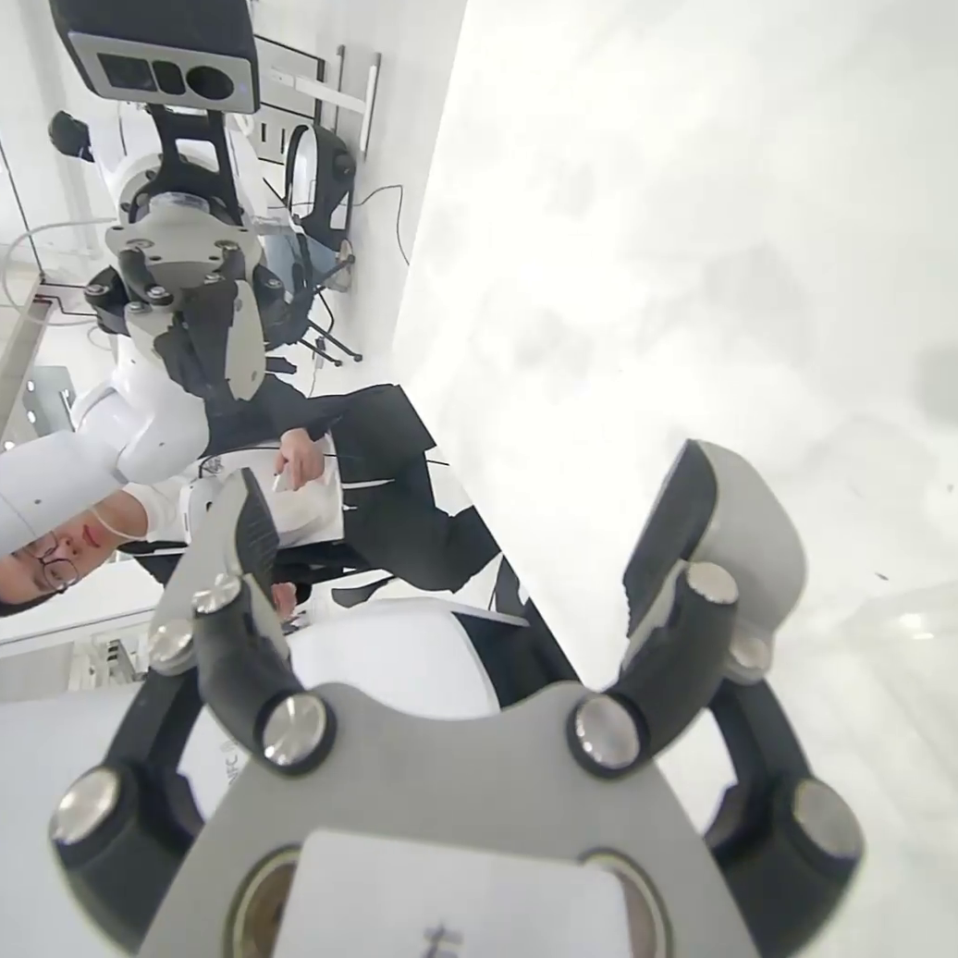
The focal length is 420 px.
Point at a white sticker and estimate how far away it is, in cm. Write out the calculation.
Position in the image: (362, 895)
Edge pixels: (290, 894), (622, 894)
Size in the image = 622 - 290 = 332 px
Real size ≈ 3.7 cm
Distance from the camera = focal length * real size / size in the image = 420 * 3.7 / 332 = 4.7 cm
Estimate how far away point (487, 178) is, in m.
0.40
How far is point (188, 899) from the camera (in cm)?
4.6
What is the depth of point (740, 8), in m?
0.21
